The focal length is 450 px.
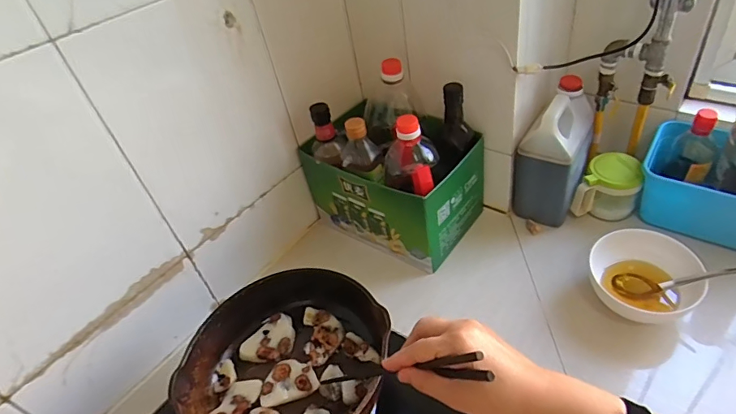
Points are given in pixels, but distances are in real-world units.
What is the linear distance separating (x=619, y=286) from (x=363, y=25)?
58.7 centimetres

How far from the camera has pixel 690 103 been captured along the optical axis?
75.4 cm

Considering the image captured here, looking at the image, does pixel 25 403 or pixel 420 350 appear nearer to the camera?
pixel 420 350

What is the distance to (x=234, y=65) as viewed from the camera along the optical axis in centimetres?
65.2

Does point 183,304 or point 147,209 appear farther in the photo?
point 183,304

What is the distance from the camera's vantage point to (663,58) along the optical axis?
2.122 ft

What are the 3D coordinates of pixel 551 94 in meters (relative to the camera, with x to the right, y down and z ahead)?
(0.327, -0.200, 0.771)

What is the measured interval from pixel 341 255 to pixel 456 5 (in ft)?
1.485

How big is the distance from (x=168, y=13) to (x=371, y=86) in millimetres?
369

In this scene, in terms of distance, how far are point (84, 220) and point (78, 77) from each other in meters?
0.170

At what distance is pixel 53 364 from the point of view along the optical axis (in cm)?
60.2

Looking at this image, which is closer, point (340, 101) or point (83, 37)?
point (83, 37)

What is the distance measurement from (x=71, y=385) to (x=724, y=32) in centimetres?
109.0

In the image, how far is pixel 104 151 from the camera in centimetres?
56.8

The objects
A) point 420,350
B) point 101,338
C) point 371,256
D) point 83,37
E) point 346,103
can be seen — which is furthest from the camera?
point 346,103

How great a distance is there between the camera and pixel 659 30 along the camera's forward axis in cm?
62.7

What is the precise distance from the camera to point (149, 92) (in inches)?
22.98

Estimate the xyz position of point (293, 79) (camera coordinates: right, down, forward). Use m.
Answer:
(-0.142, -0.251, 0.901)

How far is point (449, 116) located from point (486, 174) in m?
0.151

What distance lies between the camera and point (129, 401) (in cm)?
68.6

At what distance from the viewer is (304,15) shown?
2.732 ft

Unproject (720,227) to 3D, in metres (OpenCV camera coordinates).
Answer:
(0.578, 0.034, 0.689)

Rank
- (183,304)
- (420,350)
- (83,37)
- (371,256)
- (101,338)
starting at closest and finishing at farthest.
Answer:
(420,350) → (83,37) → (101,338) → (183,304) → (371,256)
